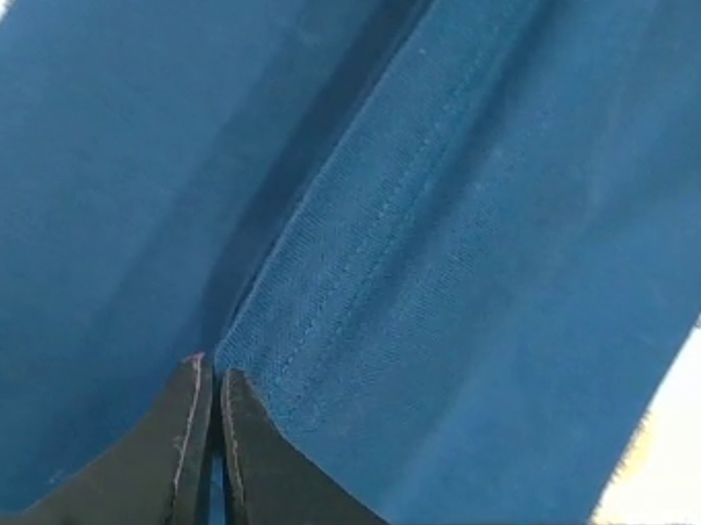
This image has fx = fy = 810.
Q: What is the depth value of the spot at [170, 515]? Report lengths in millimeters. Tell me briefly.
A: The depth is 78mm.
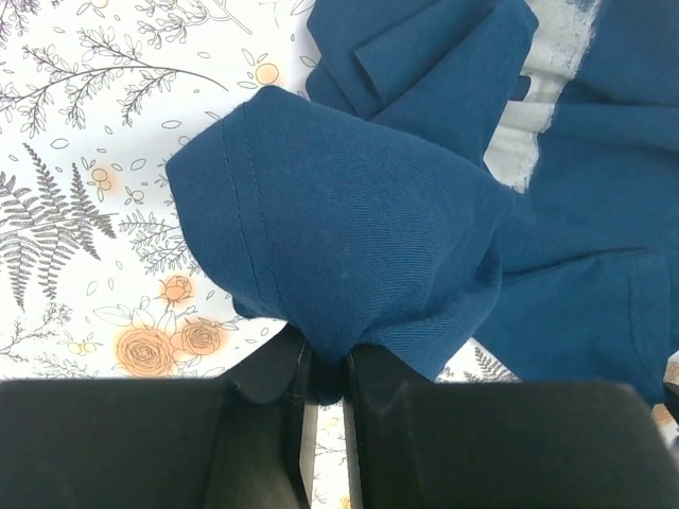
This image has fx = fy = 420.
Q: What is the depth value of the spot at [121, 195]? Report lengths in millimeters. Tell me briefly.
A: The depth is 253mm.
